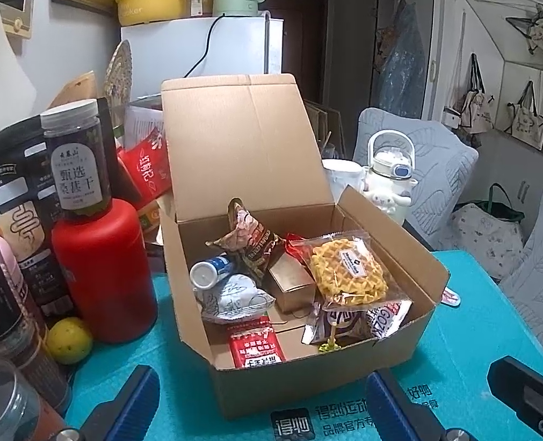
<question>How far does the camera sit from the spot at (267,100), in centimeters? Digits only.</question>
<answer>52.0</answer>
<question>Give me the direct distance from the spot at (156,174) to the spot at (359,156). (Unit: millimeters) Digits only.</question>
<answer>654</answer>
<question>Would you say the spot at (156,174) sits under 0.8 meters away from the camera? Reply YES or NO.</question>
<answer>YES.</answer>
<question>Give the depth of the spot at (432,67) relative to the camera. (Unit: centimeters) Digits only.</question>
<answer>170.5</answer>
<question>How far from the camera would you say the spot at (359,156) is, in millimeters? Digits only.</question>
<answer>976</answer>
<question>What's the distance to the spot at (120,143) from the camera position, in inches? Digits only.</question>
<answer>24.4</answer>
